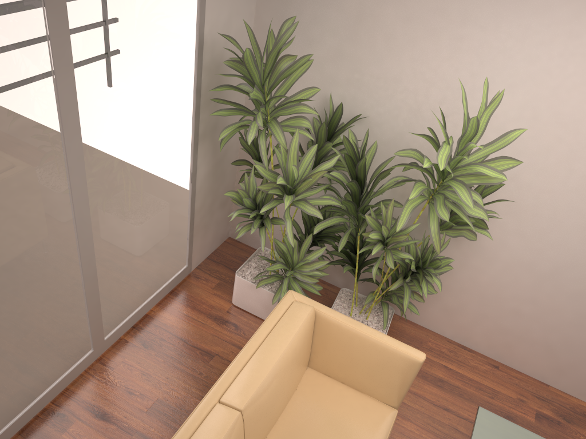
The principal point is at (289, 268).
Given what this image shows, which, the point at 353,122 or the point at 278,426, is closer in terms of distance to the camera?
the point at 278,426

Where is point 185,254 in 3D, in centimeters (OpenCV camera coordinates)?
(-79, -11, 384)

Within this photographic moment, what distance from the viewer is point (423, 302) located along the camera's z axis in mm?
3691

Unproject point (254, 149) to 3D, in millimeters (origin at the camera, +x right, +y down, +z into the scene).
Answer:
(-219, -761, 3224)

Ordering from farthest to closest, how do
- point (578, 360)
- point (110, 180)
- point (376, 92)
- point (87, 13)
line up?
point (578, 360) → point (376, 92) → point (110, 180) → point (87, 13)

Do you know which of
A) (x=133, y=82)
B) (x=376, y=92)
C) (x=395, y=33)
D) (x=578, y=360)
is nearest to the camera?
(x=133, y=82)

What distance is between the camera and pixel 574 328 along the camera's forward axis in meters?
3.48

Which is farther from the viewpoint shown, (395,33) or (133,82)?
(395,33)

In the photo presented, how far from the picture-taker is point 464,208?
8.27 ft

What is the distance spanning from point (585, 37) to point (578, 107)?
1.17 feet

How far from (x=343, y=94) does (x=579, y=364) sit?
2.53 m

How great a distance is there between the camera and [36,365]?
277cm

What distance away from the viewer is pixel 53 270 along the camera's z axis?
2.56 metres

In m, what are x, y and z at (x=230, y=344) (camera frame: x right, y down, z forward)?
(-0.42, 0.55, 3.60)

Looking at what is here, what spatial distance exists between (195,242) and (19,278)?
1.67 meters

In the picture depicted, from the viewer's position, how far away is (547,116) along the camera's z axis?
2.85 metres

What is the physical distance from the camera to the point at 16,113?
198 centimetres

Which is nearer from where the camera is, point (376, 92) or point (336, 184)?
point (376, 92)

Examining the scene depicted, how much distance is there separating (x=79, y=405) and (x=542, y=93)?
3238 millimetres

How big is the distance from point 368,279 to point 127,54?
6.78 ft

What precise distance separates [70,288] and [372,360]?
1.72 meters

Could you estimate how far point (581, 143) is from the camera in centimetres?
285

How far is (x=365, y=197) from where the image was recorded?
3.11m
